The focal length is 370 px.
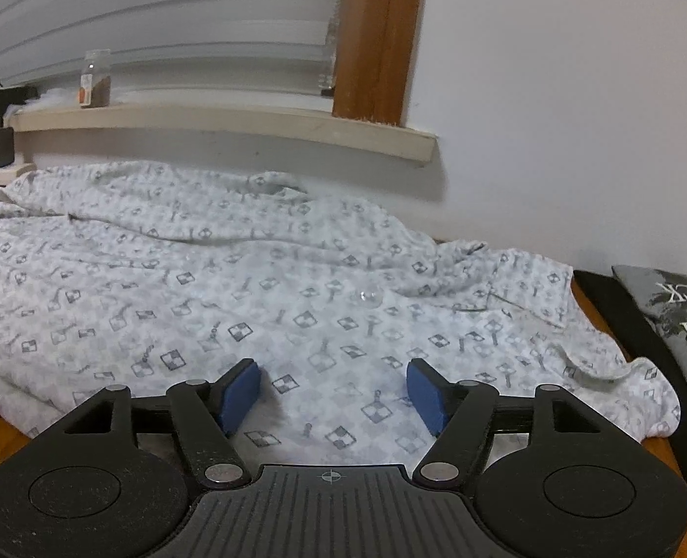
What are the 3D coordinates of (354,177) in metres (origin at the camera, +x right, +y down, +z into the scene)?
(0.012, -0.112, 0.395)

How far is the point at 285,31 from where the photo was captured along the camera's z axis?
1.302ft

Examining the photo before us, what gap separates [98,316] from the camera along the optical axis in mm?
177

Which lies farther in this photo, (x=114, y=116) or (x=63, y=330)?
(x=114, y=116)

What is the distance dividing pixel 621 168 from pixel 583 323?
21.1 centimetres

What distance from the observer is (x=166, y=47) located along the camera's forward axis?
421 millimetres

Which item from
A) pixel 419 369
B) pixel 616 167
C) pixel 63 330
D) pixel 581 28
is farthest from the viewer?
pixel 616 167

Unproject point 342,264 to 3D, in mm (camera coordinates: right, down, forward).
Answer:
(-1, -11, 279)

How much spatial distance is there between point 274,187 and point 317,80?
0.173 meters

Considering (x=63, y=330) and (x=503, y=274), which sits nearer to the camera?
(x=63, y=330)

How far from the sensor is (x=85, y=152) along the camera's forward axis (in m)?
0.442

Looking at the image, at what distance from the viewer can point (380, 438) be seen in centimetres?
14.2

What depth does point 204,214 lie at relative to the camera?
32.3 centimetres

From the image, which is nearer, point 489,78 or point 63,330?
point 63,330

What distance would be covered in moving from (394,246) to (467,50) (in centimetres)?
22.3

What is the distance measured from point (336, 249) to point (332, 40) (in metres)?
0.268

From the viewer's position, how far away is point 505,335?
0.226 metres

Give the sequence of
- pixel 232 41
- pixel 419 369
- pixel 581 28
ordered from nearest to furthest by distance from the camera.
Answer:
pixel 419 369 < pixel 581 28 < pixel 232 41

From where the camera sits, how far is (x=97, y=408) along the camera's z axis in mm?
70

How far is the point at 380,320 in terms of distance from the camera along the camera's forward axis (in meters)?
0.223

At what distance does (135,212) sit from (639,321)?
49.9 centimetres

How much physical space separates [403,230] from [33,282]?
1.053 feet

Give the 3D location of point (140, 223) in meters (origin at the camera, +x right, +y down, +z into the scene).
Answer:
(-0.184, -0.051, 0.295)
